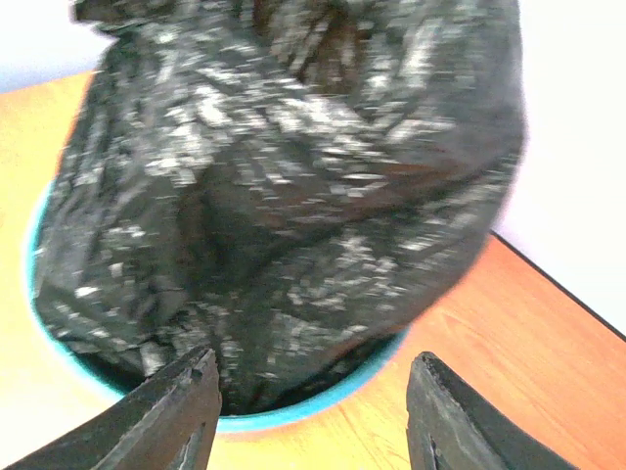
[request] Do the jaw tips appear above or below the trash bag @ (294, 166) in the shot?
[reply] below
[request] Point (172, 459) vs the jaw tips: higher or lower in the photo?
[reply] lower
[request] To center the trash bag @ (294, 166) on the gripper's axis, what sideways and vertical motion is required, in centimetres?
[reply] 0.8 cm left; 3.5 cm up
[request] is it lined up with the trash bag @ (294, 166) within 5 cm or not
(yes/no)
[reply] yes
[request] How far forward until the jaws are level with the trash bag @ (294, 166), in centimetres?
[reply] 5.0 cm
